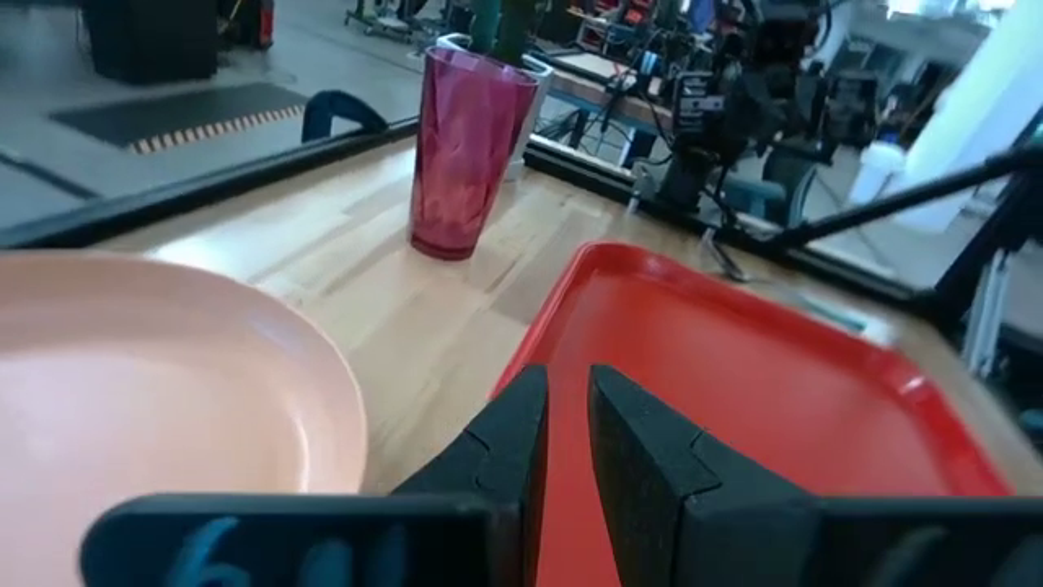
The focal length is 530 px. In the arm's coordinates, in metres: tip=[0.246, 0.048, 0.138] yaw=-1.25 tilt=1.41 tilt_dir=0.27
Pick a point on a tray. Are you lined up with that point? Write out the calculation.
Tray: pixel (812, 398)
Where the gripper would land if lowered vertically: below the image
Offset right in the image ~ 0.281 m
Offset up in the image ~ 0.256 m
Image right, in the arm's axes = (cos(yaw), sin(yaw)) = (cos(-1.25), sin(-1.25)) = (0.315, -0.949)
Image up, in the arm's axes = (-sin(yaw), cos(yaw)) = (0.949, 0.315)
Move = offset right * image right + offset up * image up = 0.281 * (0.315, -0.949) + 0.256 * (0.949, 0.315) = (0.331, -0.186) m
Goal = tip + move = (0.246, 0.048) + (0.331, -0.186) = (0.577, -0.138) m
Length of the move = sqrt(0.331**2 + (-0.186)**2) = 0.380 m
Lined up (within 0.02 m)? 0.380 >= 0.02, so no
